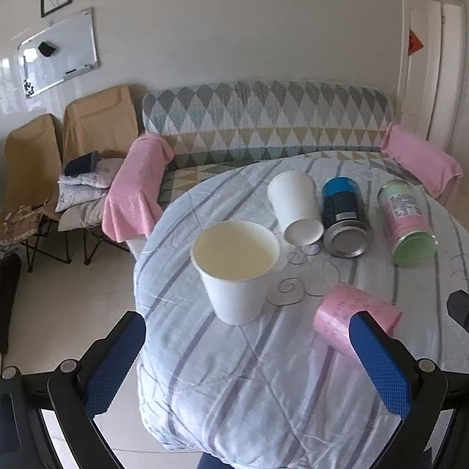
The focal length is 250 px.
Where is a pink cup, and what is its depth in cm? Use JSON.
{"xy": [332, 317], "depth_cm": 19.3}
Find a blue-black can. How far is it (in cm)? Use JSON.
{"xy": [347, 237], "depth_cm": 27.4}
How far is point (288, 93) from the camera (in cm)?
119.4
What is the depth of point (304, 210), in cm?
29.1
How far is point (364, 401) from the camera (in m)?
0.166
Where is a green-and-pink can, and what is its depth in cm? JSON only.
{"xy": [412, 241], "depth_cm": 25.1}
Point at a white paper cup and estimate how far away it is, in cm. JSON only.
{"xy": [234, 255], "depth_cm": 19.9}
